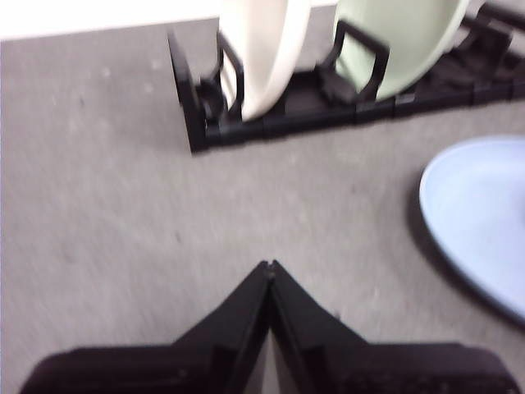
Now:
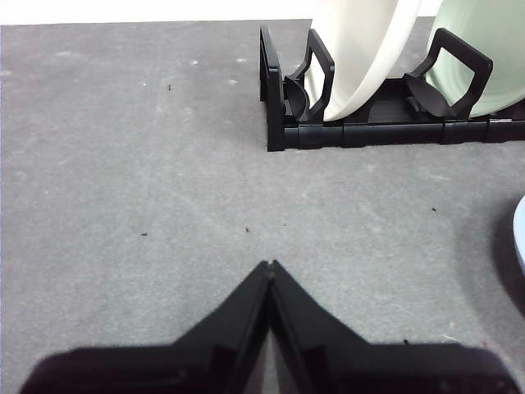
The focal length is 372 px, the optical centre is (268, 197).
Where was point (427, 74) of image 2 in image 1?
[337, 62]
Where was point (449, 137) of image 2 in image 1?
[361, 121]
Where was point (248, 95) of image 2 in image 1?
[166, 101]
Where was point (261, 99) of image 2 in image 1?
[180, 104]
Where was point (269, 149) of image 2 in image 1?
[193, 154]
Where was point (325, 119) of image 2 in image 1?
[244, 118]
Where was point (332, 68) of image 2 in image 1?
[241, 68]
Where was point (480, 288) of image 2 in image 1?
[398, 256]
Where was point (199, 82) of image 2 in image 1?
[114, 93]
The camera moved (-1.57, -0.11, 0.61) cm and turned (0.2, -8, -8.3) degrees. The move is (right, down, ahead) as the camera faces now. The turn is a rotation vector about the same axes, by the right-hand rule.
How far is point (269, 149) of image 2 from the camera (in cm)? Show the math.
Same point in image 1: (193, 154)
Lens distortion: small
Corrected for the turn = (193, 154) rotated by (-0.2, 8, 8.3) degrees = (252, 150)
Disparity in x = 252 − 269 = -17 px
Pixels from centre = 252 − 268 = -16 px
Depth = (focal length × move right − pixels from centre × move ahead) ÷ disparity = (372 × (-1.57) − (-16) × 0.61) ÷ (-17) = (-584.04 − (-9.76)) ÷ (-17) = -574.28 ÷ (-17) = 33.8 cm
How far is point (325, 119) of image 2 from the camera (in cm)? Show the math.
Same point in image 1: (244, 118)
Lens distortion: small
Corrected for the turn = (244, 118) rotated by (-0.2, 8, 8.3) degrees = (307, 120)
Disparity in x = 307 − 325 = -18 px
Pixels from centre = 307 − 268 = 39 px
Depth = (focal length × move right − pixels from centre × move ahead) ÷ disparity = (372 × (-1.57) − 39 × 0.61) ÷ (-18) = (-584.04 − 23.79) ÷ (-18) = -607.83 ÷ (-18) = 33.8 cm
